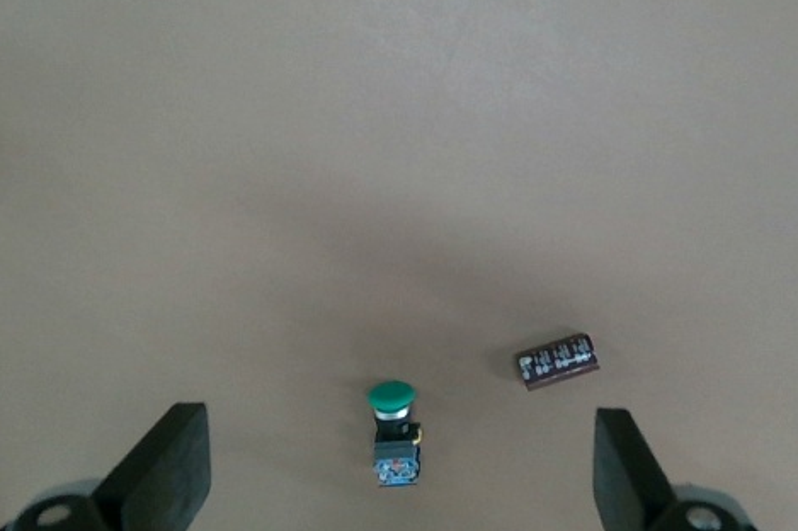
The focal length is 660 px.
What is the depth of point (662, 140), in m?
0.53
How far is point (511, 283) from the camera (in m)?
0.55
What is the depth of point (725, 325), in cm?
54.7
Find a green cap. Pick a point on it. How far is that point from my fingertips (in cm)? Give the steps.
Where the fingertips would meet: at (408, 424), depth: about 16.4 cm
Green cap: at (388, 395), depth: about 53.7 cm
Ahead = object depth - fingertip depth = 53.7 - 16.4 = 37.3 cm
Right of the fingertips: about -4.1 cm
Down from the fingertips: about 11.3 cm
Total distance = sqrt(ahead^2 + right^2 + down^2) = sqrt(37.3^2 + (-4.1)^2 + 11.3^2) = 39.2 cm
